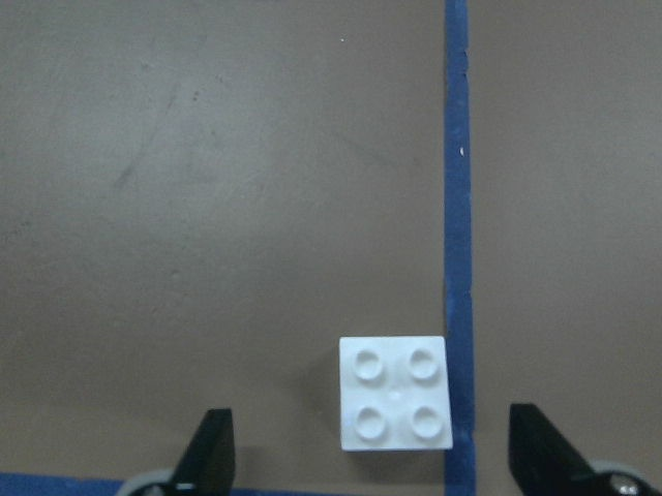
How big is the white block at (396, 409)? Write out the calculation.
Physical size: about 3.1 cm
Edge pixels: (395, 337), (397, 449)
Size in pixels = sqrt((397 - 395)^2 + (449 - 337)^2) = 112 px
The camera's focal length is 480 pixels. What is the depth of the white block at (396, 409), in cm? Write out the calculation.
Distance = focal length * physical size / size in pixels = 480 * 3.1 / 112 = 13.3 cm
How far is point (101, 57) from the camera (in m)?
0.195
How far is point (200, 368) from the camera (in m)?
0.161
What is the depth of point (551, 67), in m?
0.195
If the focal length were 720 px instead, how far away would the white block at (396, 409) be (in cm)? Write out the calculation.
Distance = focal length * physical size / size in pixels = 720 * 3.1 / 112 = 19.9 cm
